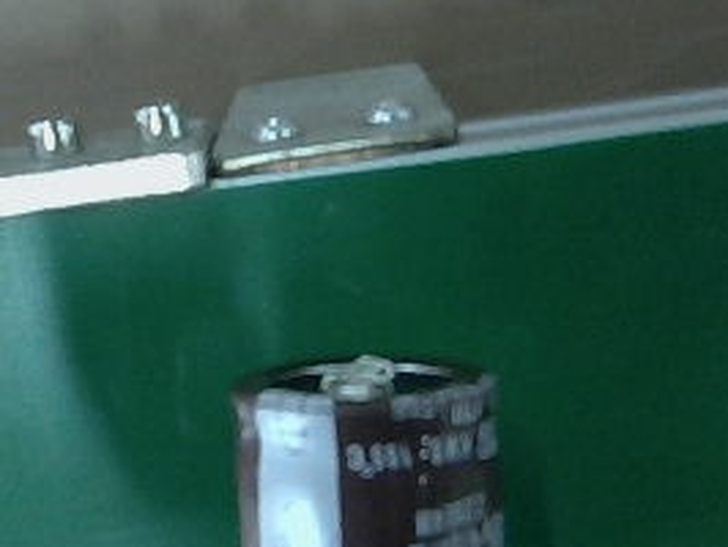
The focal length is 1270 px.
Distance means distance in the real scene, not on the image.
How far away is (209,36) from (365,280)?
7.9 centimetres

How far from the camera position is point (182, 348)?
0.17 m

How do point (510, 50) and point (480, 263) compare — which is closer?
point (480, 263)

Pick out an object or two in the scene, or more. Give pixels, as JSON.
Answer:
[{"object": "metal bracket", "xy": [332, 116]}]

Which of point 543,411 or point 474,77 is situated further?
point 474,77

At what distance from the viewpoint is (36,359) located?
0.17 metres

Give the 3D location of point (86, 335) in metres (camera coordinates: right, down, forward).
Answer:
(-0.038, 0.009, 0.173)

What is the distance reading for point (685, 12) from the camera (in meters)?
0.23

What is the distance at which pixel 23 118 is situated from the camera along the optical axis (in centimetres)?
23.4

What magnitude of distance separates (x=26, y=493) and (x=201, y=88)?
0.09 meters

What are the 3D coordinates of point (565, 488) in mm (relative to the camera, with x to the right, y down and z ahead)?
(28, 30, 183)

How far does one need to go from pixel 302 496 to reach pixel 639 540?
0.07 meters

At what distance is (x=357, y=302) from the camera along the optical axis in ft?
0.57

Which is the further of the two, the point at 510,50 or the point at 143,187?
the point at 510,50

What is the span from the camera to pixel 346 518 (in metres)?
0.13

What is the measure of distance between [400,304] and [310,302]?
1.2 cm

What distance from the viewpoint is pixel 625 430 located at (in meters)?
0.18

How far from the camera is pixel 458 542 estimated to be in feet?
0.45
